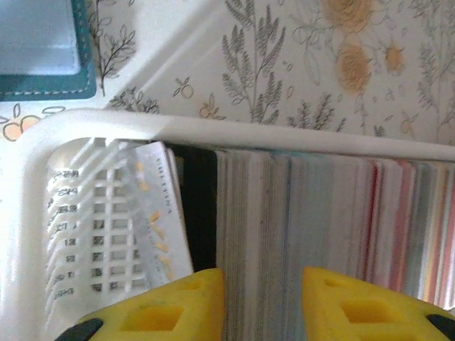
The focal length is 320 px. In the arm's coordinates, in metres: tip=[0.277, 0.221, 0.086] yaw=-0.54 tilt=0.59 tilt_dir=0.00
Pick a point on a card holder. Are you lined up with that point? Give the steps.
Card holder: pixel (45, 50)
Going straight down, the gripper lands at: (239, 261)
Gap right in the image: about -0.052 m
Gap up in the image: about 0.075 m
Image right, in the arm's axes = (cos(yaw), sin(yaw)) = (cos(-0.54), sin(-0.54)) = (0.858, -0.514)
Image up, in the arm's axes = (-sin(yaw), cos(yaw)) = (0.514, 0.858)
Move = gap right * image right + gap up * image up = -0.052 * (0.858, -0.514) + 0.075 * (0.514, 0.858) = (-0.006, 0.091) m
New position = tip + move = (0.277, 0.221) + (-0.006, 0.091) = (0.271, 0.312) m
Length of the move = sqrt((-0.006)^2 + 0.091^2) = 0.091 m
Lined up (within 0.02 m)? 0.091 >= 0.02, so no
